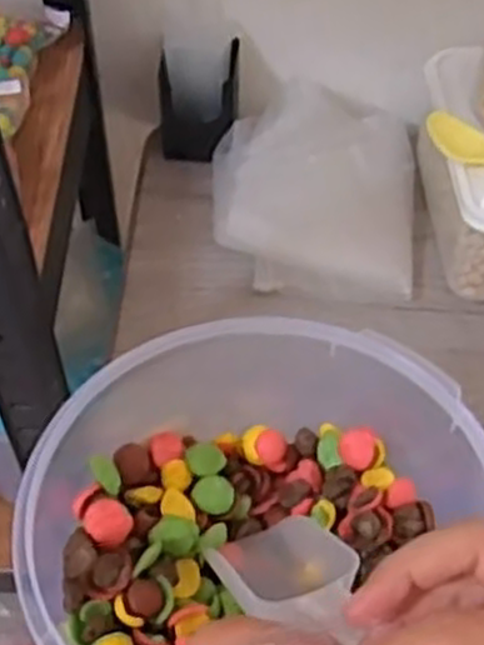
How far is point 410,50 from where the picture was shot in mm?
771

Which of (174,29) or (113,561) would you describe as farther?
(174,29)

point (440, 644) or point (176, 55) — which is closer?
point (440, 644)

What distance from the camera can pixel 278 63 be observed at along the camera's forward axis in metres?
0.784

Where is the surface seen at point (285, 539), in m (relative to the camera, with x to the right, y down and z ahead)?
(0.022, 0.110, 0.460)

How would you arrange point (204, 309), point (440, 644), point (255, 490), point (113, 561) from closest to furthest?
point (440, 644) → point (113, 561) → point (255, 490) → point (204, 309)

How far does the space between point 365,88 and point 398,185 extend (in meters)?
0.090

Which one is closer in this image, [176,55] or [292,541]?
[292,541]

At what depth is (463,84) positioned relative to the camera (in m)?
0.703

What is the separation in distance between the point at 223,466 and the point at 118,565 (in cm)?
8.4

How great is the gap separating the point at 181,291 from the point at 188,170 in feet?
0.426

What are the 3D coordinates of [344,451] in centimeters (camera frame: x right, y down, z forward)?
(5.3, 6.7, 47.3)

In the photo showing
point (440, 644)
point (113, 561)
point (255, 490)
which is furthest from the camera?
point (255, 490)

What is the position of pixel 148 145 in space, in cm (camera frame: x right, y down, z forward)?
(-7.8, -14.7, 80.5)

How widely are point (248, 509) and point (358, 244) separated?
0.309m

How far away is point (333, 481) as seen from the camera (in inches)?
18.43

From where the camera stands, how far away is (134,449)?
1.541 feet

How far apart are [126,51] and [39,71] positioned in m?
0.104

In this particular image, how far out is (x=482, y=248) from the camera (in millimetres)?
655

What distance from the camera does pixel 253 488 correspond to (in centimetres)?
48.7

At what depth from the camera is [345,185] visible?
2.496 ft

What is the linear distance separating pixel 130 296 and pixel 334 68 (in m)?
0.261

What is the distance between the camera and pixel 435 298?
71.0 cm
